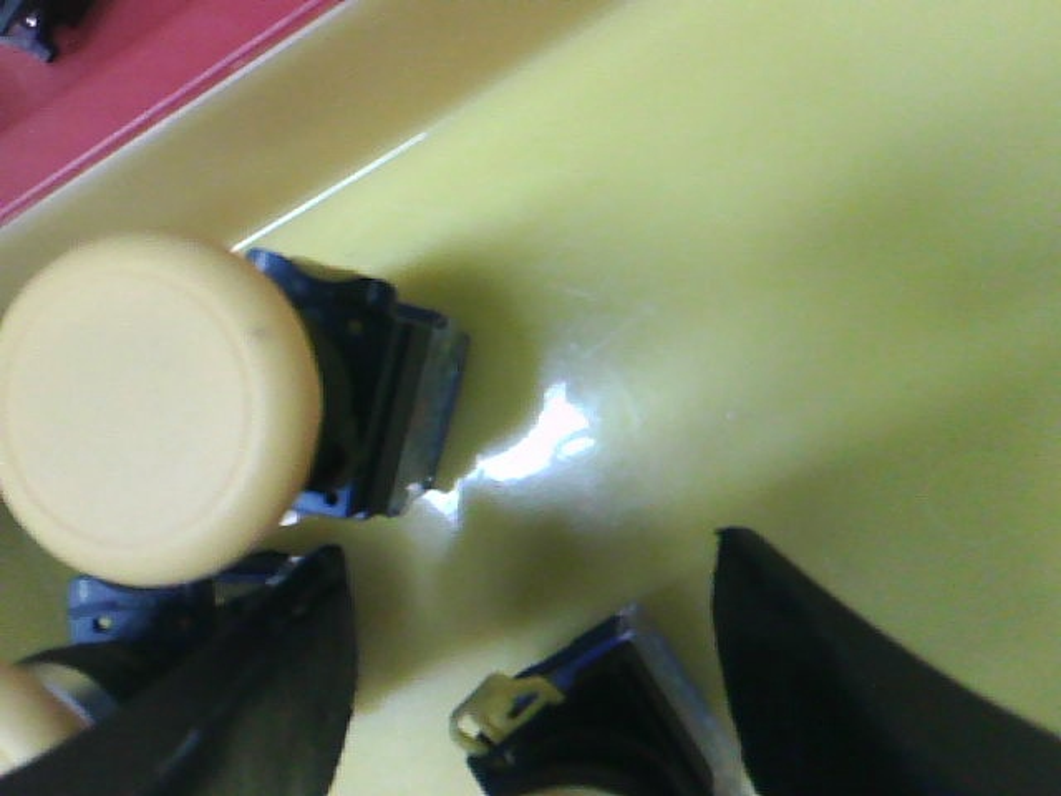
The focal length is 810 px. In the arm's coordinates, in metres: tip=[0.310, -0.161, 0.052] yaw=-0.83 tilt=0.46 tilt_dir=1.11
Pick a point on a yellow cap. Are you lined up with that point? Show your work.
Yellow cap: at (159, 380)
Spot straight below the gripper: (582, 560)
Offset right in the picture ≈ -0.035 m
Offset up in the picture ≈ 0.030 m
Picture right, in the arm's axes = (cos(yaw), sin(yaw)) = (cos(-0.83), sin(-0.83)) = (0.675, -0.738)
Picture up, in the arm's axes = (-sin(yaw), cos(yaw)) = (0.738, 0.675)
Move = offset right * picture right + offset up * picture up = -0.035 * (0.675, -0.738) + 0.030 * (0.738, 0.675) = (-0.001, 0.046) m
Goal = tip + move = (0.310, -0.161) + (-0.001, 0.046) = (0.309, -0.115) m
Length of the move = sqrt((-0.001)^2 + 0.046^2) = 0.046 m
Lined up (within 0.02 m)? 0.046 >= 0.02, so no
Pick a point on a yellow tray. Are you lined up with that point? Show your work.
Yellow tray: at (738, 241)
Spot straight below the gripper: (582, 560)
Offset right in the picture ≈ 0.031 m
Offset up in the picture ≈ 0.059 m
Picture right, in the arm's axes = (cos(yaw), sin(yaw)) = (cos(-0.83), sin(-0.83)) = (0.675, -0.738)
Picture up, in the arm's axes = (-sin(yaw), cos(yaw)) = (0.738, 0.675)
Move = offset right * picture right + offset up * picture up = 0.031 * (0.675, -0.738) + 0.059 * (0.738, 0.675) = (0.064, 0.017) m
Goal = tip + move = (0.310, -0.161) + (0.064, 0.017) = (0.374, -0.144) m
Length of the move = sqrt(0.064^2 + 0.017^2) = 0.066 m
Lined up (within 0.02 m)? 0.066 >= 0.02, so no
